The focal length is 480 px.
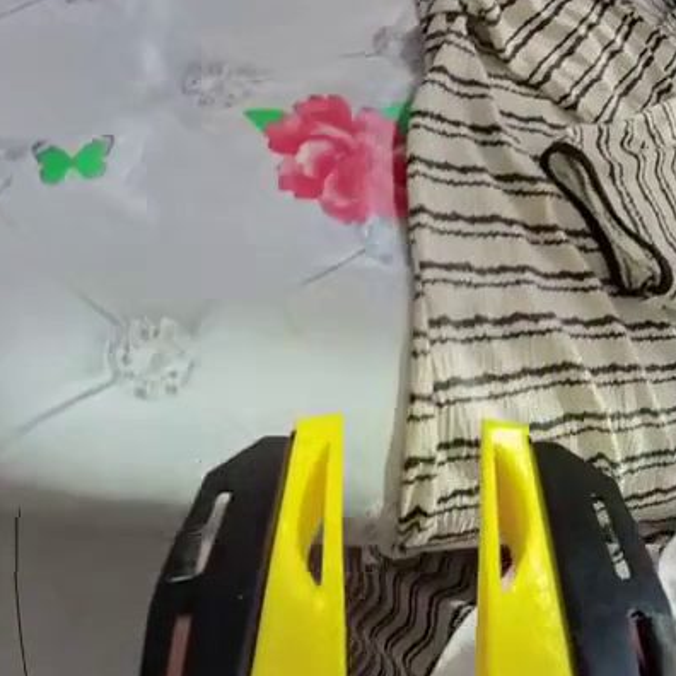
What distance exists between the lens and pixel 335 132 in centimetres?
25.8

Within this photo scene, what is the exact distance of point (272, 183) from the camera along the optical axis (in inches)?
9.43

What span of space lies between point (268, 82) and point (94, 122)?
0.309ft

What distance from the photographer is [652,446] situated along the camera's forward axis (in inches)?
10.41

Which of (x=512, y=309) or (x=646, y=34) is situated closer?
(x=512, y=309)

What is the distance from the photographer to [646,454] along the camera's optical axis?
10.33 inches

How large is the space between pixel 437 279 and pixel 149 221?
0.142m

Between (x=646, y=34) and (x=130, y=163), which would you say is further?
(x=646, y=34)

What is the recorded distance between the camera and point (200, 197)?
0.745 ft

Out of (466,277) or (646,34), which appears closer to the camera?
(466,277)

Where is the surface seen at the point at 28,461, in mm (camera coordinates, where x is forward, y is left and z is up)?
(185, 137, -47)

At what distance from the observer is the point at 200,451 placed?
0.670 feet

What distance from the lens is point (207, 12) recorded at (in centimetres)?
25.6

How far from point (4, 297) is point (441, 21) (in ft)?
0.936

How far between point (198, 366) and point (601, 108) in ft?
1.113

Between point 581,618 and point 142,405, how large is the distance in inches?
7.24

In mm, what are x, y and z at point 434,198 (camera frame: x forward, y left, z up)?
(256, -50, 76)

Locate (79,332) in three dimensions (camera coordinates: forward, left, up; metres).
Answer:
(0.196, 0.111, 0.006)

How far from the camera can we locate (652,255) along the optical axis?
28.1cm

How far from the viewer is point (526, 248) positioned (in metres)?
0.268
